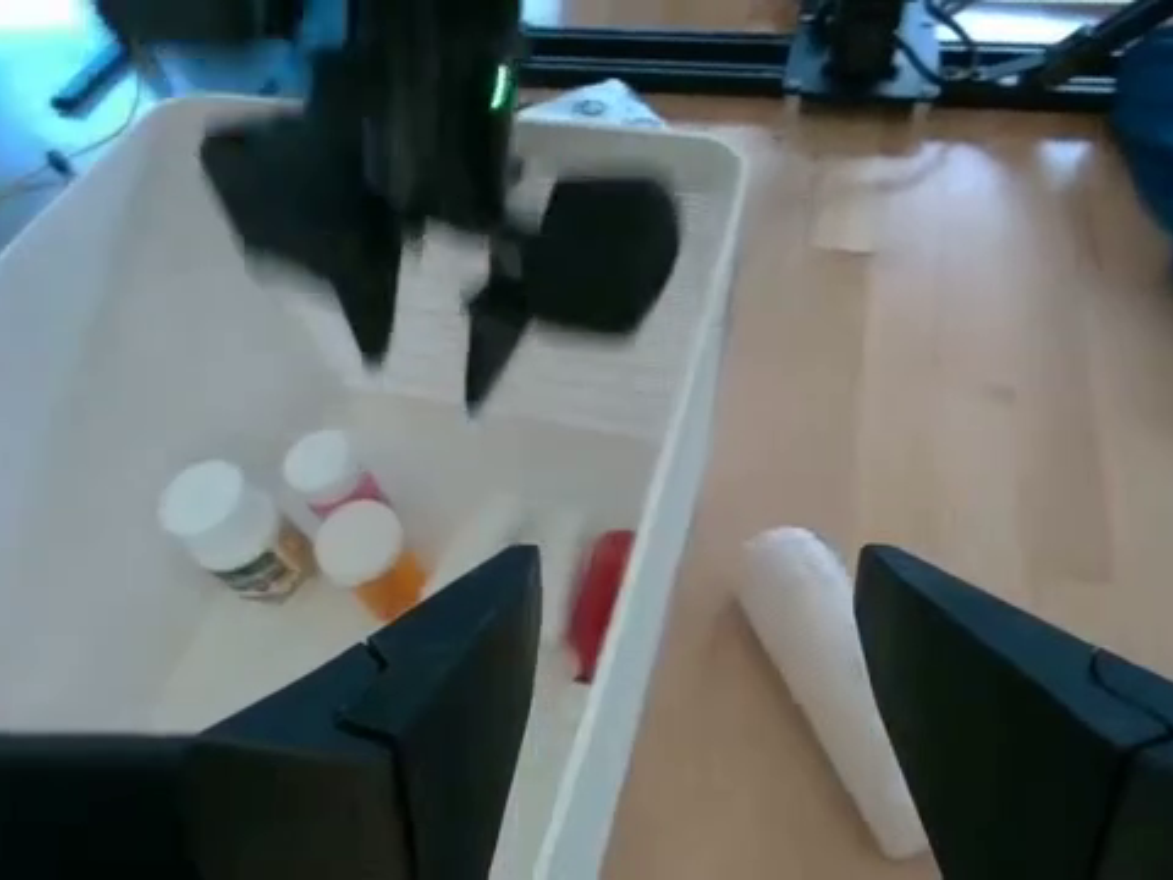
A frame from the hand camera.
1. Which way, right or left in the image, would the white round cap @ (360,541) be shoved if the red bottle @ (609,551) were pushed straight into it?
Left
2. If the white round cap @ (360,541) were pushed directly toward the centre of the photo, which way would it move in the image, right or left?
Right
